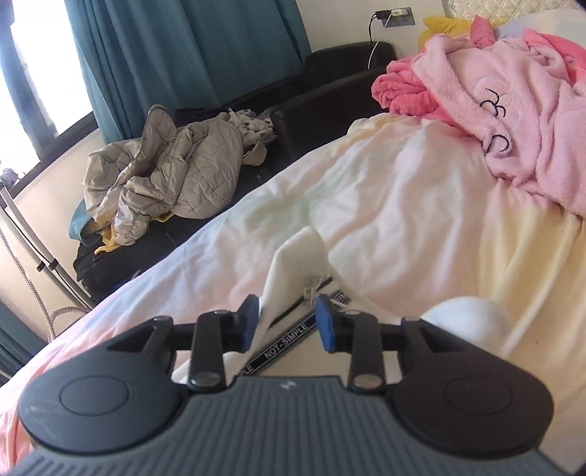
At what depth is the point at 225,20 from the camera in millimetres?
1054

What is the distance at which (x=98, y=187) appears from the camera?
2.724 ft

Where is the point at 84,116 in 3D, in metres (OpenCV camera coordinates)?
(-1.058, -0.625, 1.033)

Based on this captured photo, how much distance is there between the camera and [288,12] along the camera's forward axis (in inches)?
46.75

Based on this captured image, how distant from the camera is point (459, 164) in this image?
0.966 feet

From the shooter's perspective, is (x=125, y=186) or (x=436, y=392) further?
(x=125, y=186)

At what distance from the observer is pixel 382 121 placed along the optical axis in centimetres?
42.0

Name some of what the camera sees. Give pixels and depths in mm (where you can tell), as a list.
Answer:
- quilted headboard (487,7)
- wall socket (397,19): 811 mm
- crumpled beige quilted jacket (171,171): 794 mm
- bed (421,204): 262 mm
- black sofa (329,98): 766 mm
- fluffy pink robe (513,109)

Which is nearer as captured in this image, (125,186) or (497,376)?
(497,376)

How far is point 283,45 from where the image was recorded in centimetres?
128.8

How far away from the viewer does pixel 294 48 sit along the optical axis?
133.4 centimetres

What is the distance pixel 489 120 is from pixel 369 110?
612mm

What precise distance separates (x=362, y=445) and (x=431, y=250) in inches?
8.64

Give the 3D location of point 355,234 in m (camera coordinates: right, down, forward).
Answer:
(0.068, -0.002, 0.265)

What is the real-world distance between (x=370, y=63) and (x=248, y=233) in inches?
40.66

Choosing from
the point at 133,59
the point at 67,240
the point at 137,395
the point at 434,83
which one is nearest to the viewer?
the point at 137,395

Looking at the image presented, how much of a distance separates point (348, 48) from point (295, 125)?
2.310ft

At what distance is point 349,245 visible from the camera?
0.848 feet
